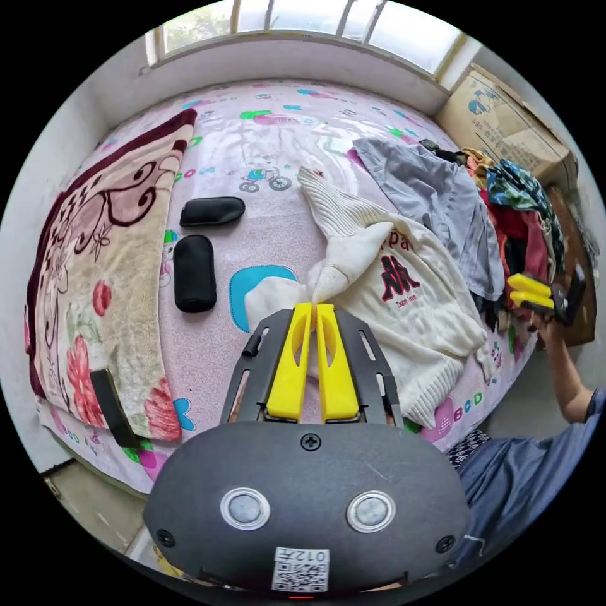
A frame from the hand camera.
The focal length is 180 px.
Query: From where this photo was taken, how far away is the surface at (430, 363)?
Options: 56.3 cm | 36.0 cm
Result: 36.0 cm
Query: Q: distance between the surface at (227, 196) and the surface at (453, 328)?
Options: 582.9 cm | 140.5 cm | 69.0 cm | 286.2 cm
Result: 69.0 cm
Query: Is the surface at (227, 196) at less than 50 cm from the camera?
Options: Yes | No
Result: Yes
